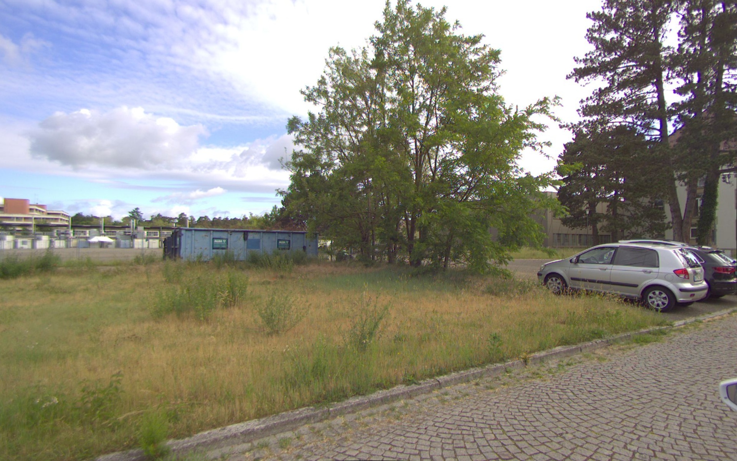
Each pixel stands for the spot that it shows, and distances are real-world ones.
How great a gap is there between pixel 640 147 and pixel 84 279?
94.9 ft

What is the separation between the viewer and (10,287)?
35.8 ft

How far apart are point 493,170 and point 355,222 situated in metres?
7.19

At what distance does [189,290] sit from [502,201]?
9483 millimetres

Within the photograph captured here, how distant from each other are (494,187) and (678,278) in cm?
458

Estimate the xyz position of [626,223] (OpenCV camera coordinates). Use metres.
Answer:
(30.75, -1.15, 45.59)

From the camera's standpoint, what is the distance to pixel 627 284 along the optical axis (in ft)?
30.2

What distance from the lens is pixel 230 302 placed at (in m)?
8.34

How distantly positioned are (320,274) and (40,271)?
9359mm

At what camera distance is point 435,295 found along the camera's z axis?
9.56m

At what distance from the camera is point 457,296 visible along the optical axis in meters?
9.60

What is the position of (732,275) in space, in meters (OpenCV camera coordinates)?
(9.62, 1.07, 10.05)

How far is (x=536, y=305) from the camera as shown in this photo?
7840 millimetres

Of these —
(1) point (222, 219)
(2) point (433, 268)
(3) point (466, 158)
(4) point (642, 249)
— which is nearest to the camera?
(4) point (642, 249)

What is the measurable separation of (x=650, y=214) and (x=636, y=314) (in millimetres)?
48828

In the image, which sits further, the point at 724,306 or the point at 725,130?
the point at 725,130

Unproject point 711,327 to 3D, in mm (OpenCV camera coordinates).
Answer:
(6295, 1664, 6993)

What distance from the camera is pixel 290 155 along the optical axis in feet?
60.9

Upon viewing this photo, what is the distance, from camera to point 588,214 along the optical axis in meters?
48.4

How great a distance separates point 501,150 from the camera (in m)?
11.0

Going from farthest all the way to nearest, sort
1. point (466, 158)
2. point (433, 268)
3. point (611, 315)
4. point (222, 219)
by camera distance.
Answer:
point (222, 219) → point (433, 268) → point (466, 158) → point (611, 315)

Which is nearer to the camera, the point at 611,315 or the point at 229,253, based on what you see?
the point at 611,315

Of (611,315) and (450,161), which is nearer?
(611,315)
